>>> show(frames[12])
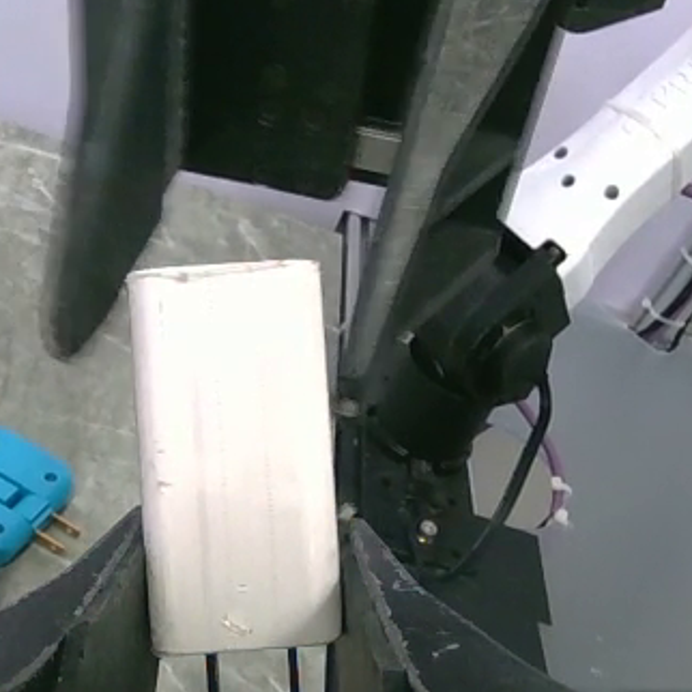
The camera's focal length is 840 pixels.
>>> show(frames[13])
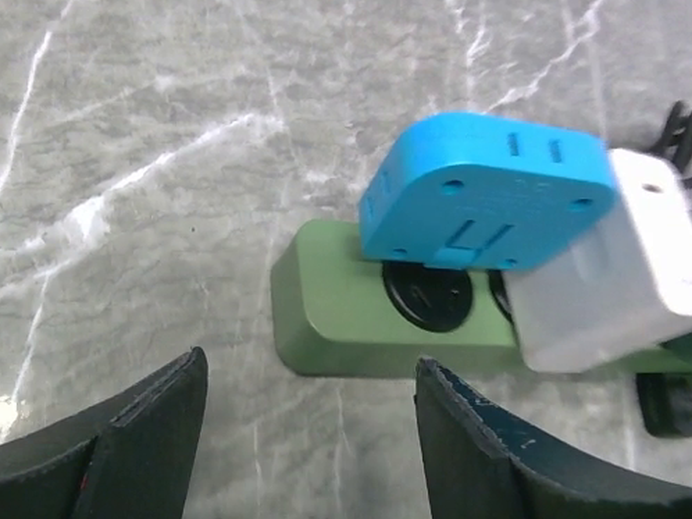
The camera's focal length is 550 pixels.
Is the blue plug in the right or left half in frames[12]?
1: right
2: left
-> 2
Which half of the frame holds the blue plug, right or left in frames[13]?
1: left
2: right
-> 2
